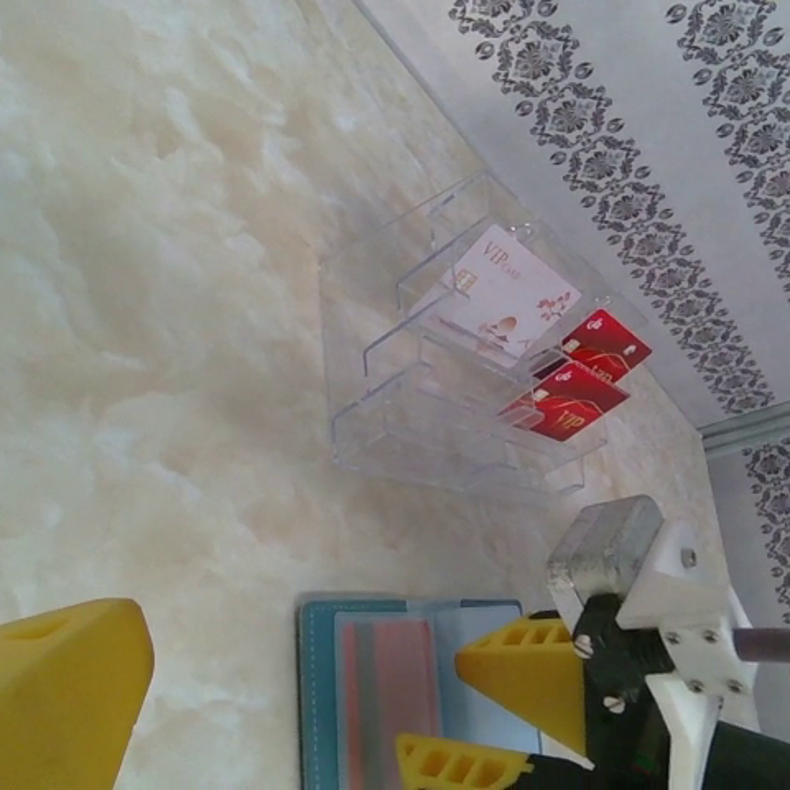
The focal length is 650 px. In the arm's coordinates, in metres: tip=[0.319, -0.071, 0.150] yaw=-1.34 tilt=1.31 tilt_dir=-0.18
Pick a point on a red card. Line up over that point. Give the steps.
Red card: pixel (603, 344)
Where the gripper would land: (2, 725)
Error right in the image ≈ 0.199 m
Error up in the image ≈ 0.223 m
Image right, in the arm's axes = (cos(yaw), sin(yaw)) = (cos(-1.34), sin(-1.34)) = (0.229, -0.973)
Image up, in the arm's axes = (-sin(yaw), cos(yaw)) = (0.973, 0.229)
Move = error right * image right + error up * image up = 0.199 * (0.229, -0.973) + 0.223 * (0.973, 0.229) = (0.263, -0.143) m
New position = tip + move = (0.319, -0.071) + (0.263, -0.143) = (0.582, -0.214) m
Length of the move = sqrt(0.263^2 + (-0.143)^2) = 0.299 m
Lined up before moving (within 0.02 m)? 0.299 >= 0.02, so no
